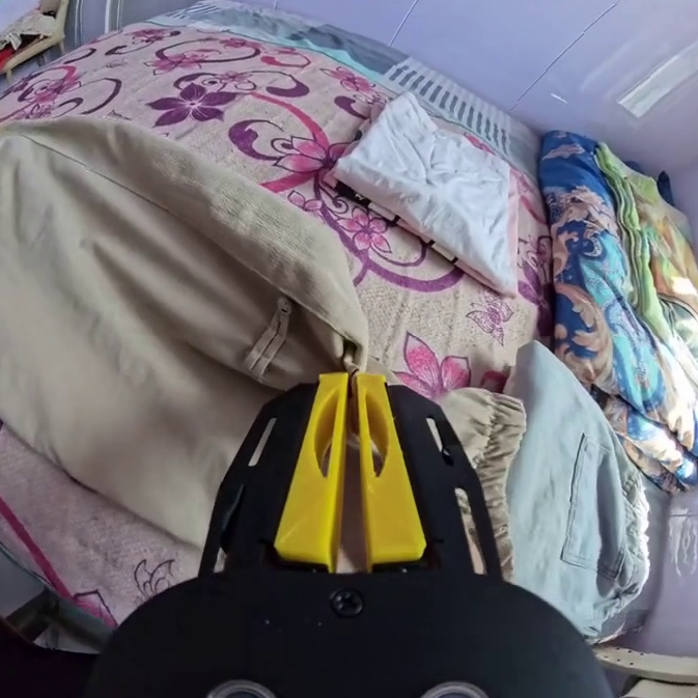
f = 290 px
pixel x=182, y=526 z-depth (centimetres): 17.6
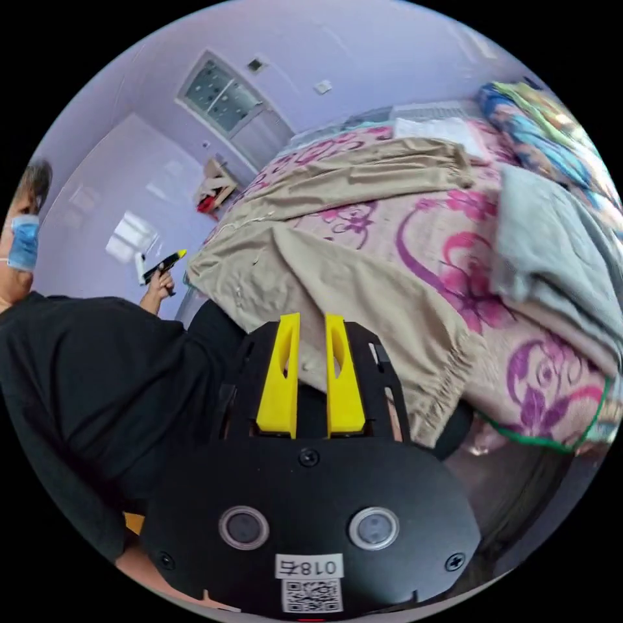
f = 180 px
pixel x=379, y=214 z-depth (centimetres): 36.4
